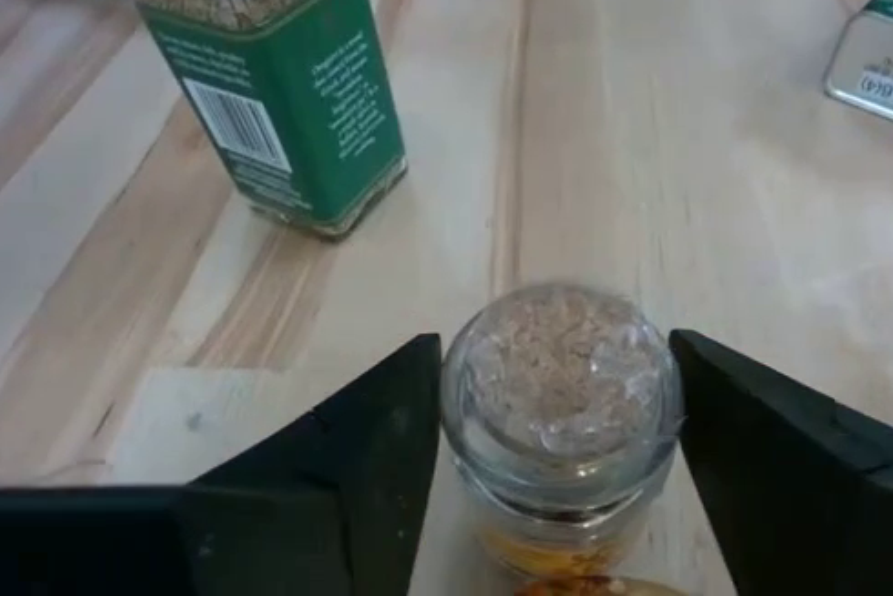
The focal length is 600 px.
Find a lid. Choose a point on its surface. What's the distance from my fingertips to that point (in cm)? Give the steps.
Where the fingertips would meet: at (569, 366), depth ~ 10.9 cm
Lid: at (560, 380), depth ~ 9.0 cm
Forward = object depth - fingertip depth = 9.0 - 10.9 = -1.9 cm
Right of the fingertips ~ -0.3 cm
Down from the fingertips ~ -0.1 cm
Distance = sqrt(forward**2 + right**2 + down**2) = sqrt((-1.9)**2 + (-0.3)**2 + (-0.1)**2) = 1.9 cm
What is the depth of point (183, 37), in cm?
13.8
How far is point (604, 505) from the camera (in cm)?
8.8
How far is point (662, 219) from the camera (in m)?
0.18
